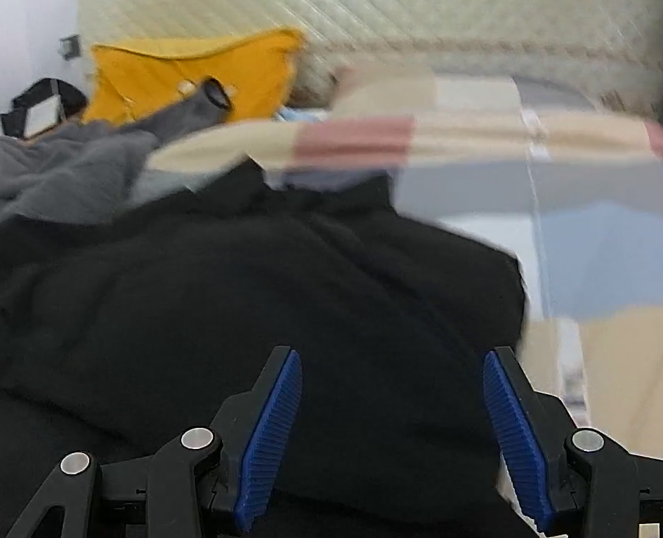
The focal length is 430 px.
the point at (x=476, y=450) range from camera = 21.3 cm.
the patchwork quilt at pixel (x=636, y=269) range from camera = 38.5 cm.
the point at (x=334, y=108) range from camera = 85.0 cm.
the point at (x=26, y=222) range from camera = 43.5 cm.
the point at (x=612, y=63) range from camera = 81.1 cm.
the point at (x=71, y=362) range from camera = 25.6 cm.
